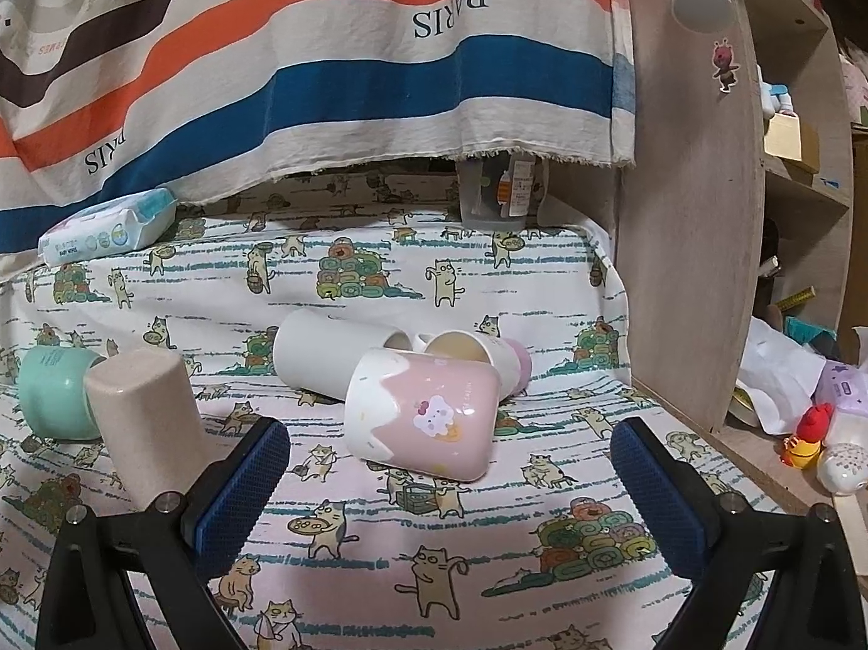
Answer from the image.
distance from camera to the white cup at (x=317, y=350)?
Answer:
33cm
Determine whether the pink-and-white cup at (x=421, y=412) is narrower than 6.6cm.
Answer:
No
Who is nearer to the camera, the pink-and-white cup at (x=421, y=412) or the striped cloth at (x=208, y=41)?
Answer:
The pink-and-white cup
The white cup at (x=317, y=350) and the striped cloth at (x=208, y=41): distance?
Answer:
39cm
